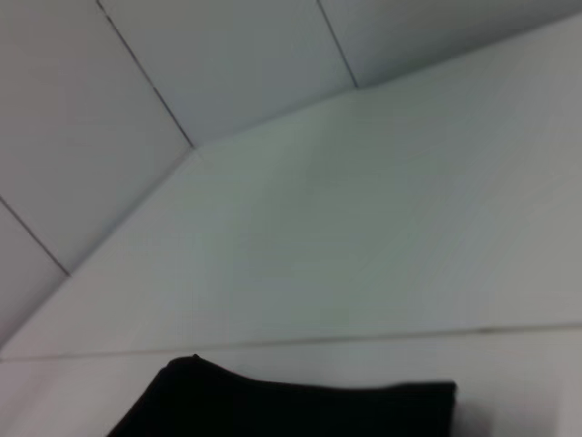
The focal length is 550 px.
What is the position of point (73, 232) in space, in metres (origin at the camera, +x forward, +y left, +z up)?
(0.932, 0.374, -0.021)

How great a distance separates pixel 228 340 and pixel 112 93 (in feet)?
2.155

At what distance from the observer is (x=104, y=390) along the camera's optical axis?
563mm

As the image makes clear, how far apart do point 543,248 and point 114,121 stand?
0.812 metres

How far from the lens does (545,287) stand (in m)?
0.386

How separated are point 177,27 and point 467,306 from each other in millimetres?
780

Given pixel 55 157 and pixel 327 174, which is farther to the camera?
pixel 55 157

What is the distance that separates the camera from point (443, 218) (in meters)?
0.514

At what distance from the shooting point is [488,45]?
0.823 m

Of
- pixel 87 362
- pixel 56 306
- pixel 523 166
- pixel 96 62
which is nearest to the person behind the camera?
pixel 523 166

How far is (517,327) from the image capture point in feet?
1.213

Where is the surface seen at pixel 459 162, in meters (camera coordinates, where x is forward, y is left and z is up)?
(0.583, -0.173, 0.061)

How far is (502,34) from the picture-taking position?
809 mm

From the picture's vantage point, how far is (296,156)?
838mm

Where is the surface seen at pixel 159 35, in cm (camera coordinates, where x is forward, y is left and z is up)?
(100.7, 24.7, 33.6)

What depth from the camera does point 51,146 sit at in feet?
2.998

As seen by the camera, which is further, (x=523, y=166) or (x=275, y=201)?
(x=275, y=201)

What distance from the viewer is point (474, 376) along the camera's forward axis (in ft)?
1.164

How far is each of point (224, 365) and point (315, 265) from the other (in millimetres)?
133

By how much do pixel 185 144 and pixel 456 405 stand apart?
0.907m

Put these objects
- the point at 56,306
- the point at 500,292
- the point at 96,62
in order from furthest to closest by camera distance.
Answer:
the point at 96,62
the point at 56,306
the point at 500,292

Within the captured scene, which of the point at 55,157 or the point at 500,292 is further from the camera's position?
the point at 55,157

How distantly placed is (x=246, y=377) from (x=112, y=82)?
2.407 feet
